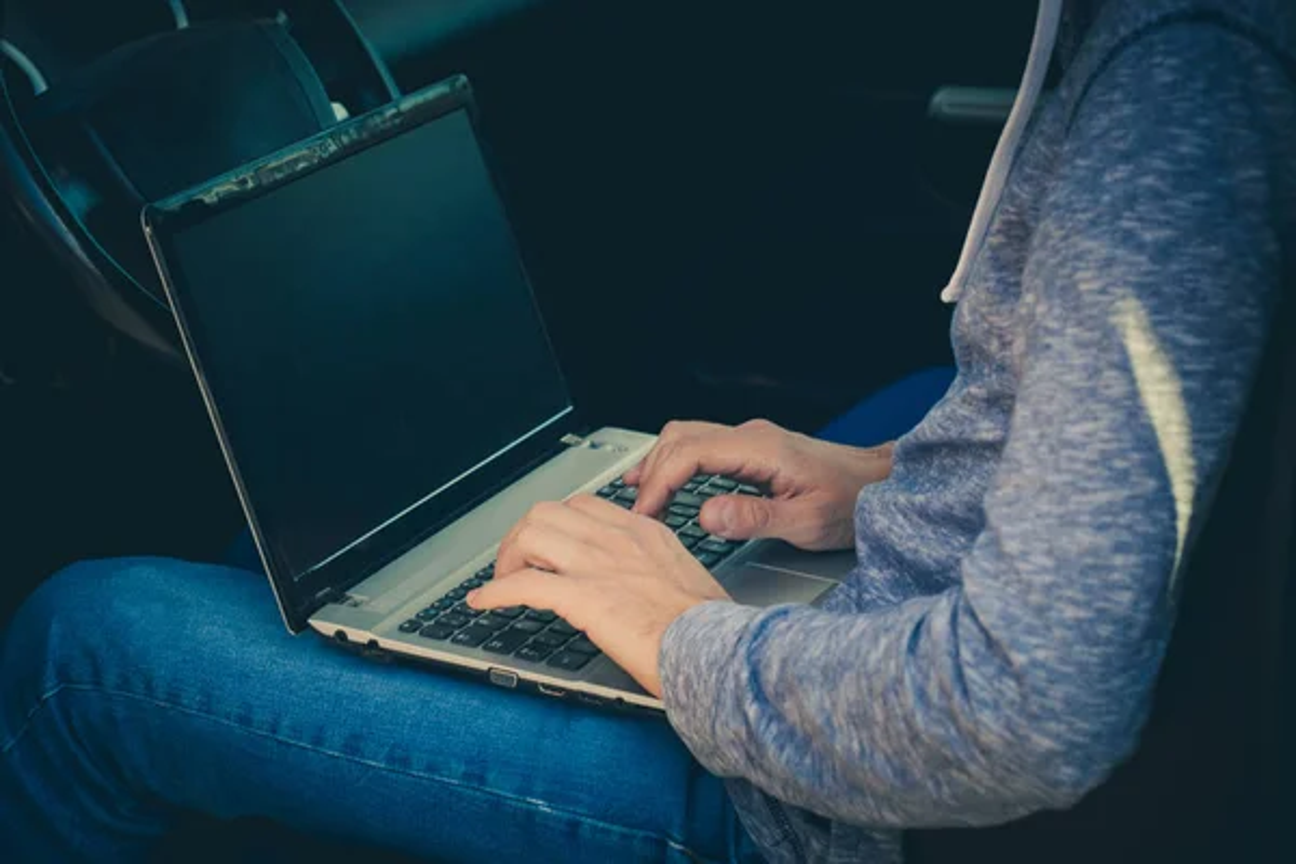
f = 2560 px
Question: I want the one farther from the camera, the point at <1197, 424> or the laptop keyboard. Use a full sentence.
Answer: Of the point at <1197, 424> and the laptop keyboard, the camera is farther from the laptop keyboard.

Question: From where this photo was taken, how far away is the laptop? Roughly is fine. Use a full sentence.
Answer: The laptop lies at roughly 1.5 m from the camera.

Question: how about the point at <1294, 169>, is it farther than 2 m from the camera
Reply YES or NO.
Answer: NO

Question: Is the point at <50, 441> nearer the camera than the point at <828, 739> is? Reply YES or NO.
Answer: NO

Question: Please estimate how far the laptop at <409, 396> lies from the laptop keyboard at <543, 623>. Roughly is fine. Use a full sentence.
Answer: From the laptop at <409, 396> to the laptop keyboard at <543, 623> it is 0.2 m.

